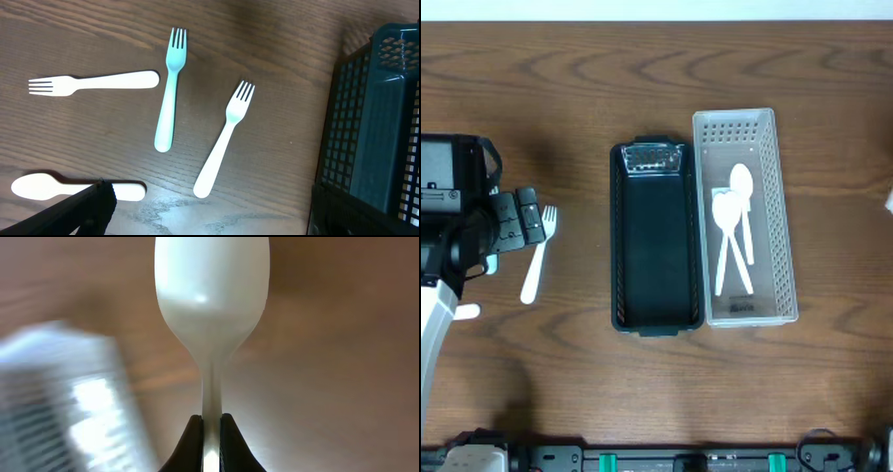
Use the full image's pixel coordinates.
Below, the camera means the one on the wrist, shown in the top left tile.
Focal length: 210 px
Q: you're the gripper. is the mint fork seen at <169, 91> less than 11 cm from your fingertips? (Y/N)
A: N.
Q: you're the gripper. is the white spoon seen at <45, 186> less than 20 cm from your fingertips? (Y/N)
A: N.
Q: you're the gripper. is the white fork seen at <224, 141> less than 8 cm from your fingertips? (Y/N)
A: N.
